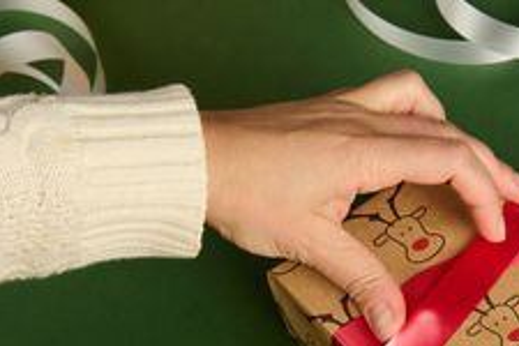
Could you tell me the width of the knitted cuff located at (x=139, y=174)?
A: 24.9 cm B: 47.0 cm C: 13.2 cm D: 7.0 cm

D: 7.0 cm

